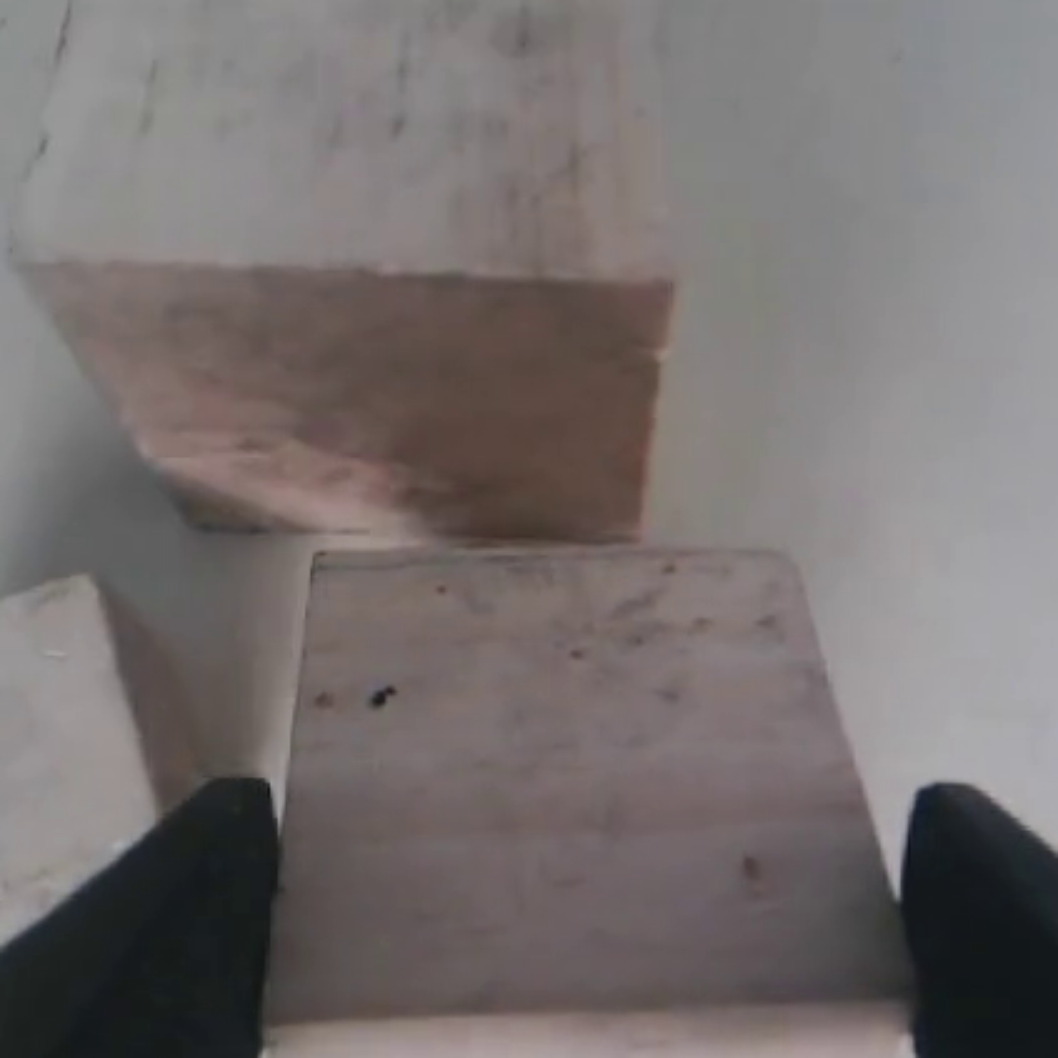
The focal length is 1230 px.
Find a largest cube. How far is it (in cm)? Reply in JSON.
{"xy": [343, 241], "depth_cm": 15.0}
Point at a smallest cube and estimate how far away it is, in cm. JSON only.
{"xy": [3, 741], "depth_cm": 16.2}
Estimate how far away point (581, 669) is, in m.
0.12
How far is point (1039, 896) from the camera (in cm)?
9.2
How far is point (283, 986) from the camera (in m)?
0.10
